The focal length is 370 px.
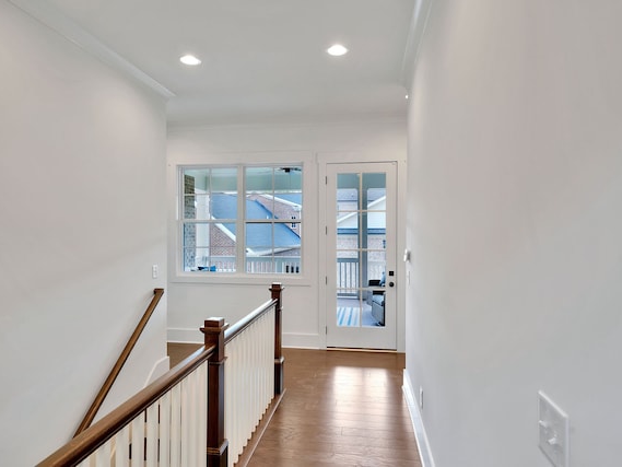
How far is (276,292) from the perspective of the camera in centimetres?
326

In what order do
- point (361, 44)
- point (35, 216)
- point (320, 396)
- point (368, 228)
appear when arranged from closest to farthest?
1. point (35, 216)
2. point (361, 44)
3. point (320, 396)
4. point (368, 228)

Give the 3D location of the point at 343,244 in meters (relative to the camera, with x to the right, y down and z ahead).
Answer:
(0.40, 0.14, 4.59)

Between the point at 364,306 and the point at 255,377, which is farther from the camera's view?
the point at 364,306

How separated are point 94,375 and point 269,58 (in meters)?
2.78

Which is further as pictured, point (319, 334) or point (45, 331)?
point (319, 334)

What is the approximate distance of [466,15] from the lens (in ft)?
4.63

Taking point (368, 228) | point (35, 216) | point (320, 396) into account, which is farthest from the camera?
point (368, 228)

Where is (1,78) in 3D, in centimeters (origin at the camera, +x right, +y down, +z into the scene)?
(-172, -86, 205)

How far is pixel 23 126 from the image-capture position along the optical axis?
7.17ft

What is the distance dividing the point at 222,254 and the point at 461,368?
3.92 metres

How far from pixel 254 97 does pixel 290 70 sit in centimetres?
78

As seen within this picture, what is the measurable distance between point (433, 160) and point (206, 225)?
356cm

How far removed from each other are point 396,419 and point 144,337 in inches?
89.2

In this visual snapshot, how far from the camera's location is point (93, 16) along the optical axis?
241cm

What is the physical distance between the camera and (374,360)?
4191 mm

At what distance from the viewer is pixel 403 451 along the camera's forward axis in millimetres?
2440

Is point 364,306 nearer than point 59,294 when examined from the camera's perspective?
No

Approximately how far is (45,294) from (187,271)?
2.64m

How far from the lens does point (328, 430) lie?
2708mm

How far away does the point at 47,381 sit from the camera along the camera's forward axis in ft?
7.60

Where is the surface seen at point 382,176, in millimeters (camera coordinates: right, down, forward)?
(860, -689, 4500)

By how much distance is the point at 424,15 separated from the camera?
223 cm
